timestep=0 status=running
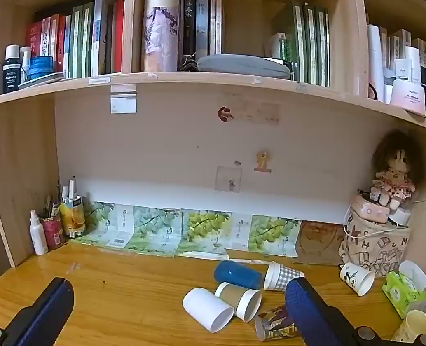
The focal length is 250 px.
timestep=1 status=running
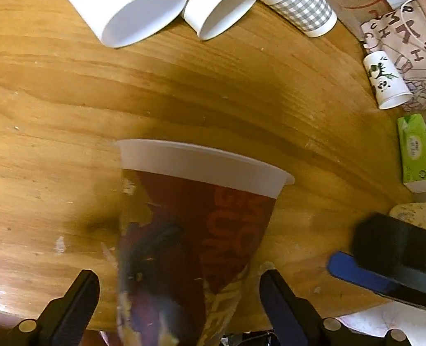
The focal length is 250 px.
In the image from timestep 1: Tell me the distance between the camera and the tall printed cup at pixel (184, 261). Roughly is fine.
About 7 cm
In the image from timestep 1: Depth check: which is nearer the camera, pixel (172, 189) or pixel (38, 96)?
Pixel (172, 189)
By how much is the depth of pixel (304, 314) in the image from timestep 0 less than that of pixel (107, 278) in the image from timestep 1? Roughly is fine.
5 cm
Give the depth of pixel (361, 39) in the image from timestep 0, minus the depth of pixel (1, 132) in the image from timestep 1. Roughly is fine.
21 cm
